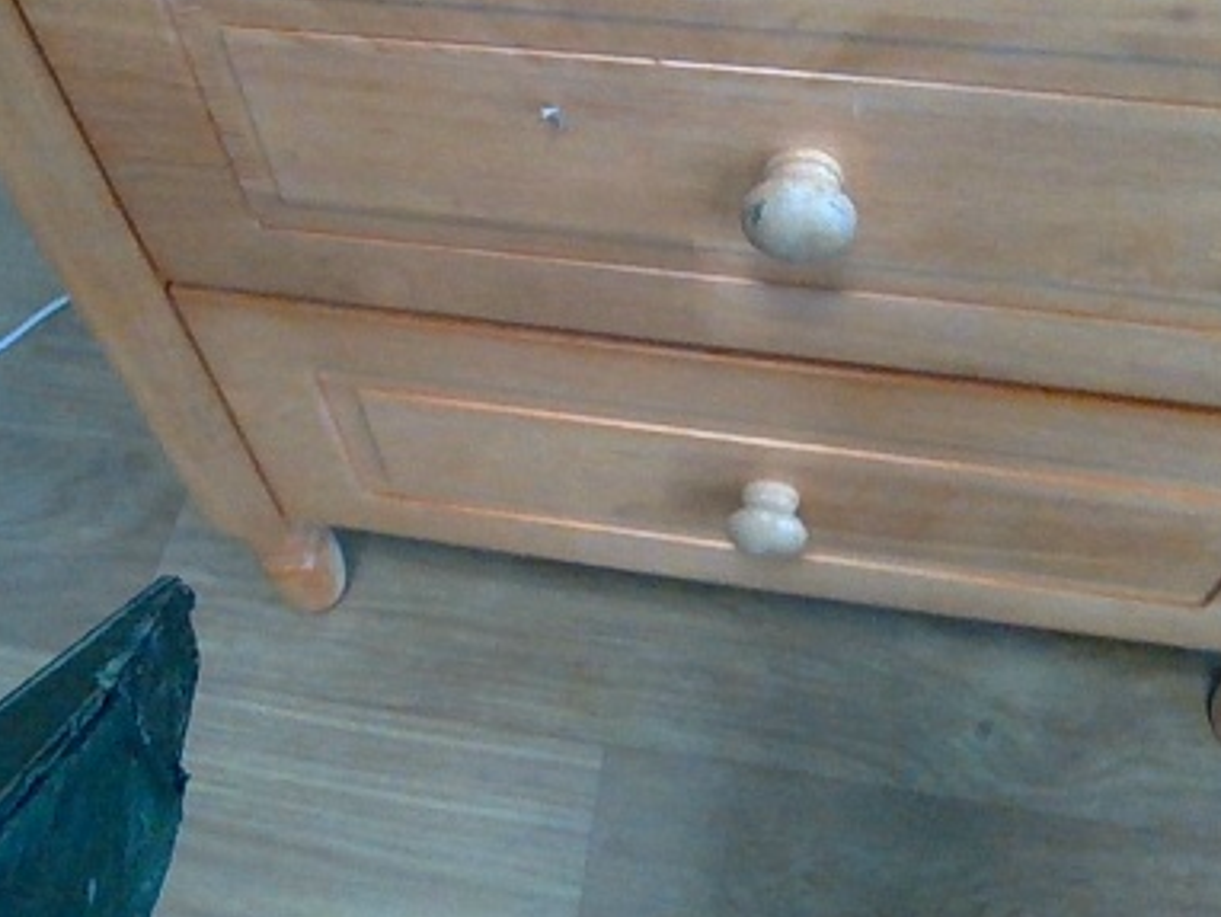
Is the round pale knob at [794, 212]'s width under 5cm? Answer yes or no. yes
how far apart the drawer at [950, 500] and the round pale knob at [794, 212]
(in centimeters) 15.6cm
